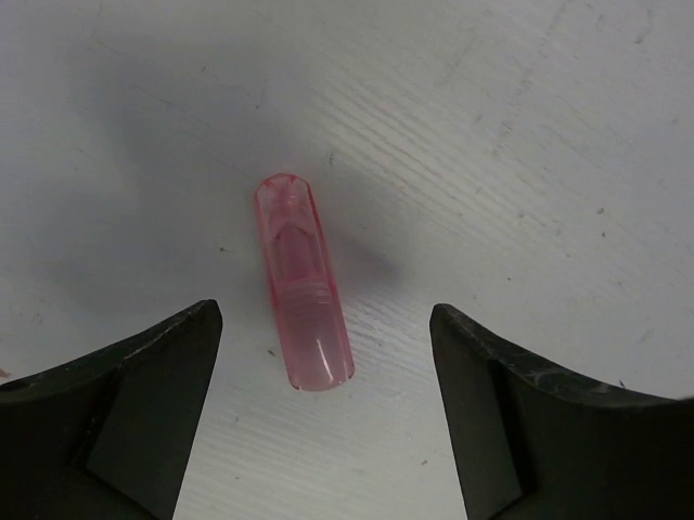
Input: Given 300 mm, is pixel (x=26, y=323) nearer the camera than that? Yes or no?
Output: yes
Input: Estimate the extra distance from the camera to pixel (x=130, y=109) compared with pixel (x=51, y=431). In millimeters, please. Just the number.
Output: 78
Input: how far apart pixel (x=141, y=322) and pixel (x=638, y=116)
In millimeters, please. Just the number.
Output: 209
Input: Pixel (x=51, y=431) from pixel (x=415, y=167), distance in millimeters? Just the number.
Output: 134
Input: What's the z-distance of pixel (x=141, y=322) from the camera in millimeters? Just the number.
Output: 166
